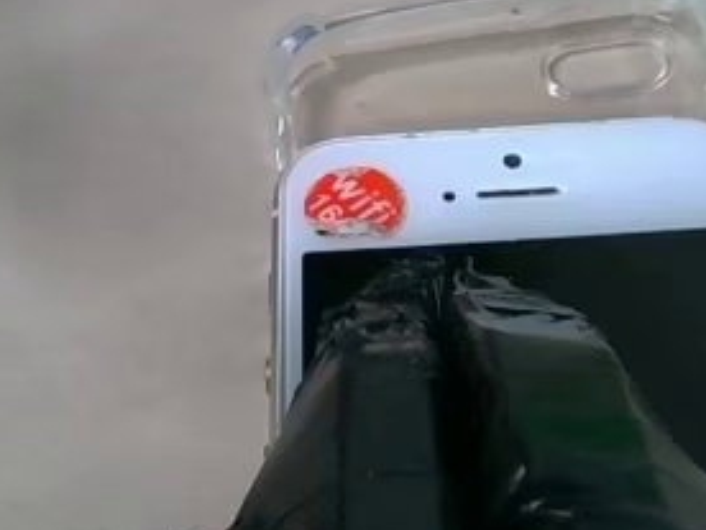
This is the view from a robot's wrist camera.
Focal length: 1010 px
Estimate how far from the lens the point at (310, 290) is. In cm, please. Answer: The depth is 11.4 centimeters.
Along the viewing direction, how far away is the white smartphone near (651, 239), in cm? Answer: It's 11.0 centimeters away.
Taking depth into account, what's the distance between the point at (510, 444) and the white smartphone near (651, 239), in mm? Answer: 51 millimeters or so.
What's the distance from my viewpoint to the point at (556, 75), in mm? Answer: 131 millimeters, roughly.
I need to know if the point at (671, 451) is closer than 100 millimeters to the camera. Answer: yes
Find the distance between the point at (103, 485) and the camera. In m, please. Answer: Approximately 0.115 meters.
